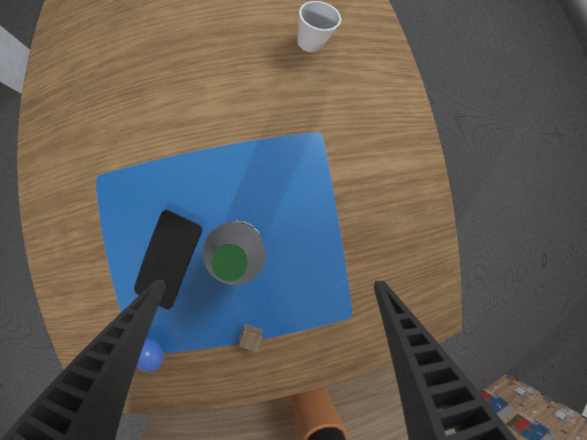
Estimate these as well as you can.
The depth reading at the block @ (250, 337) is 0.381m.
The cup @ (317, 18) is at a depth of 0.379m.
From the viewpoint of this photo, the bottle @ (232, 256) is 0.217m away.
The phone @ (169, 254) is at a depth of 0.382m.
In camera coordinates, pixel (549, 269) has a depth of 1.308m.
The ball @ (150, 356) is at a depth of 0.337m.
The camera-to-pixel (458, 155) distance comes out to 1.145m.
